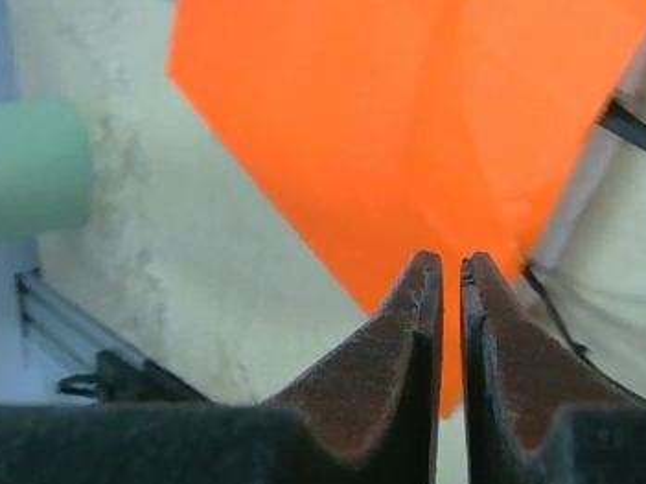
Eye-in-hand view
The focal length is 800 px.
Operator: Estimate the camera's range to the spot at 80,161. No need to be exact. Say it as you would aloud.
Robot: sixty-three centimetres
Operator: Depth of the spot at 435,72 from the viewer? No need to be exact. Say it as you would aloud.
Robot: twenty-nine centimetres
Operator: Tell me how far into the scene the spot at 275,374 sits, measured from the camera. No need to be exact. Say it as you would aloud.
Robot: forty-seven centimetres
